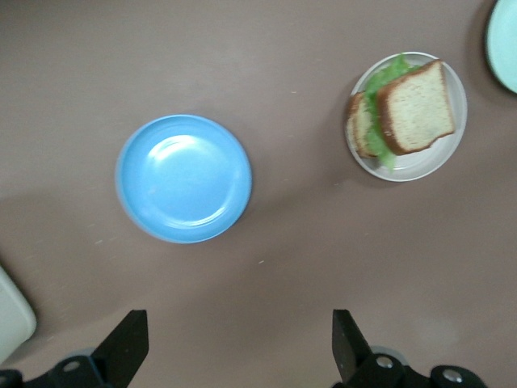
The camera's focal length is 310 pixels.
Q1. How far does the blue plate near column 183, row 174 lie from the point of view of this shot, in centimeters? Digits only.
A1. 48.9

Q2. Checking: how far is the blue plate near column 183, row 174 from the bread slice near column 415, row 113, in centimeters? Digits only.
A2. 34.8

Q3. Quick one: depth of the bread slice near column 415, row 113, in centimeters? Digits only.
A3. 42.8

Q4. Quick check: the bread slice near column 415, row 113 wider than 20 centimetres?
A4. nope

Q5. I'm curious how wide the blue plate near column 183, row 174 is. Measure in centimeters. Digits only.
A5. 20.3

